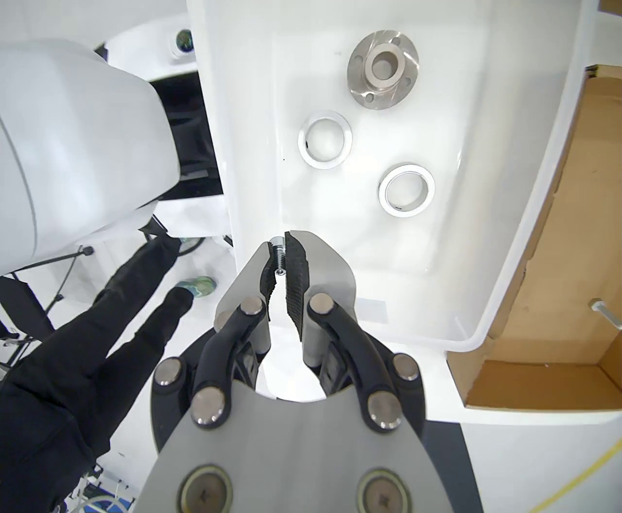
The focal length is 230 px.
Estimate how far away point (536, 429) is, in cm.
135.5
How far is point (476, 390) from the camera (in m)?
0.26
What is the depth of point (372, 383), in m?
0.06
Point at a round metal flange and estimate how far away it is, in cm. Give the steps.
Position in the image: (403, 82)
Endpoints: (347, 70), (418, 70)
Apparent size = 418 − 347 = 71 px
Real size ≈ 5.5 cm
Distance = focal length × real size / apparent size = 230 × 5.5 / 71 = 17.8 cm
